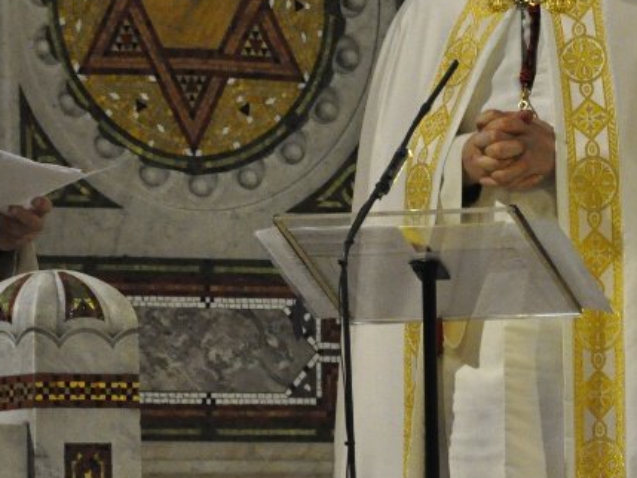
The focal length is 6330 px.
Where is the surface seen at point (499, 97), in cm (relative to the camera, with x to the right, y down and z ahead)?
(34, -27, 1204)

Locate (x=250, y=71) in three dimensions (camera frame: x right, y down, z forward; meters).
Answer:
(-0.17, -0.42, 15.95)

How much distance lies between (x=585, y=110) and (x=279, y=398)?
401 centimetres

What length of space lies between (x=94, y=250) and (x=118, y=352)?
4799 mm

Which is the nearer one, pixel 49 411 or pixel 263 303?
pixel 49 411

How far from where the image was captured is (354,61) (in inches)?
635

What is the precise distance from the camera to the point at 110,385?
10733mm

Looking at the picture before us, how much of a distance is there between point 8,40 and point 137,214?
1.83 ft

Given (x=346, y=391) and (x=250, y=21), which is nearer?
(x=346, y=391)

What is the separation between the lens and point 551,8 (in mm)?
12025

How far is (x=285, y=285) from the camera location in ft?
51.9

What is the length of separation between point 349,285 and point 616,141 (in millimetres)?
1190

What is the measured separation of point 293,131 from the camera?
52.5ft

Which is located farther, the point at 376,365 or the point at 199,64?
the point at 199,64

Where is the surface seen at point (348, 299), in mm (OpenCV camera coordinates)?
(50, 101, 10680)

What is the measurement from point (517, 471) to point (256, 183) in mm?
4461

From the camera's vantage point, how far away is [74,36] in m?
15.7

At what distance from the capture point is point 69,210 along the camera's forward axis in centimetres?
1556

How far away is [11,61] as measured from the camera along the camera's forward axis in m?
15.5

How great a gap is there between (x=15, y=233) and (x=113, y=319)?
2.29m

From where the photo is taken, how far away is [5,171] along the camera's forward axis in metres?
12.1
